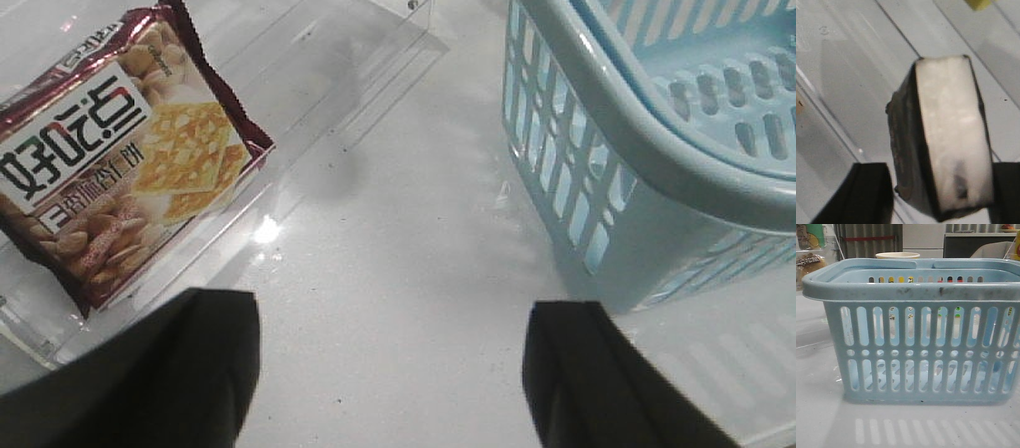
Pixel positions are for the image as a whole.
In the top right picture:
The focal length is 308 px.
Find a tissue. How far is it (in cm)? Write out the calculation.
Pixel: (947, 123)
Opposite edges: (929, 58), (949, 219)
Size in pixels = √((949 - 929)² + (219 - 58)²) = 162 px
True size ≈ 5.4 cm
Depth = focal length × true size / size in pixels = 308 × 5.4 / 162 = 10.3 cm
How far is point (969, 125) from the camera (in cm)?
10.6
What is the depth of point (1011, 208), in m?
0.09
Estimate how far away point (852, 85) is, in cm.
25.6
